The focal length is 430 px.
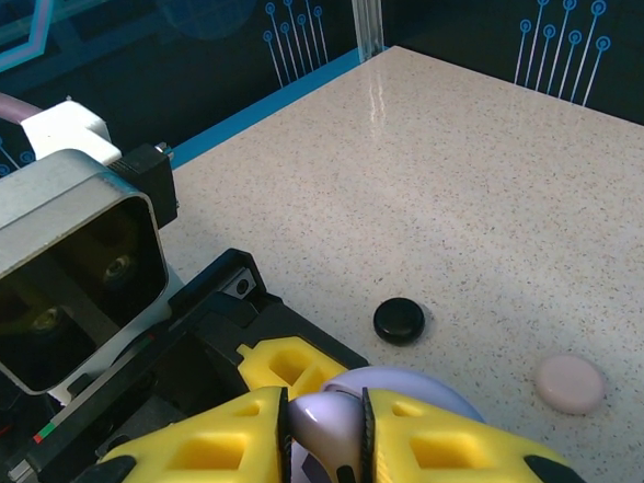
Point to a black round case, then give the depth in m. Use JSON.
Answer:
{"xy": [398, 321], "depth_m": 0.405}

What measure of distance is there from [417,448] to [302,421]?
0.024m

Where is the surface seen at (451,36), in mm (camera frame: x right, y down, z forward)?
(218, -344, 726)

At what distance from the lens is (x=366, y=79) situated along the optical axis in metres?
0.766

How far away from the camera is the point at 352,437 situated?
0.082m

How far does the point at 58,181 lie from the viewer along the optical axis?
90mm

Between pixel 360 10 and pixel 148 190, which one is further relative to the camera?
pixel 360 10

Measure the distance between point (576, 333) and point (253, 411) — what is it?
394mm

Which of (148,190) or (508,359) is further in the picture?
(508,359)

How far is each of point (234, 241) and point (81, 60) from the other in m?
0.345

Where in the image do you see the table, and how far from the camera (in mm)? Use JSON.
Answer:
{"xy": [494, 182], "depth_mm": 533}

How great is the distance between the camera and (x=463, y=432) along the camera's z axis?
0.068 meters

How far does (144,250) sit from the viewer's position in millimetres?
108

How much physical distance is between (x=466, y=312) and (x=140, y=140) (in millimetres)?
578

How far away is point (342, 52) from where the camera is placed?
2.835ft

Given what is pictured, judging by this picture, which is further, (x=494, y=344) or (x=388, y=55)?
(x=388, y=55)

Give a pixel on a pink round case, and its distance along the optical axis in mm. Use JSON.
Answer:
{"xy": [570, 384], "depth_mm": 338}

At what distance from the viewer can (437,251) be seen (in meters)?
0.477

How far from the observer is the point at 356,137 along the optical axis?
0.652 metres

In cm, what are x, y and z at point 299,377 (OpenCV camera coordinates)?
(-0.6, 3.9, 12.2)
